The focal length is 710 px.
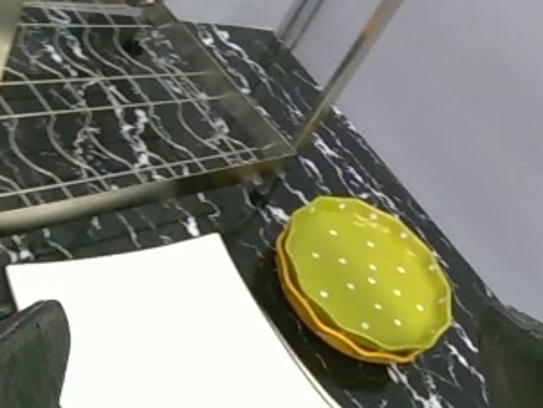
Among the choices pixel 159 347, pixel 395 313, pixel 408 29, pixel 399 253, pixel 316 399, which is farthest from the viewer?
pixel 408 29

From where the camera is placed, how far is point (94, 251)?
610 millimetres

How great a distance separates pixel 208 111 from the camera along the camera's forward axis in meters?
0.854

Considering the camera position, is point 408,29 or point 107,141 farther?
point 408,29

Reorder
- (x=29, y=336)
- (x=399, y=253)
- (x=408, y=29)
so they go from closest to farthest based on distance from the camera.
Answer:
(x=29, y=336) → (x=399, y=253) → (x=408, y=29)

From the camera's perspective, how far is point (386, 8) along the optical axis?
644 mm

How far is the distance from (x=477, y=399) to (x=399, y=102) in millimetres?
438

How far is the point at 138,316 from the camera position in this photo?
54.8 cm

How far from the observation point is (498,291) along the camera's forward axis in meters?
0.918

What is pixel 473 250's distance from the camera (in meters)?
0.936

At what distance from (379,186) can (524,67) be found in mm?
233

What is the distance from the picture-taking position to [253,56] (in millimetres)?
1015

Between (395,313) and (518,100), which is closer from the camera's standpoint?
(395,313)

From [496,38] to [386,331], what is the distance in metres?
0.423

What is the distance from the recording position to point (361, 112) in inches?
40.70

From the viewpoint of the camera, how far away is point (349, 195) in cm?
88.4

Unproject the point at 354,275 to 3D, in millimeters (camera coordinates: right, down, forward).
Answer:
(86, 74, 725)

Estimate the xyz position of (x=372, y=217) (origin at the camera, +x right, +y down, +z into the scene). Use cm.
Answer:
(11.4, 1.6, 79.1)

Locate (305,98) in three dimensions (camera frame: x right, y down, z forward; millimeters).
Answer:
(49, -149, 1007)

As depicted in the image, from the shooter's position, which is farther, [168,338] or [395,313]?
[395,313]

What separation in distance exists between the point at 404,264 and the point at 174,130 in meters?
0.296

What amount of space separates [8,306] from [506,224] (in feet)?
2.055

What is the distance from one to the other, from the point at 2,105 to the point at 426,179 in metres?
0.558
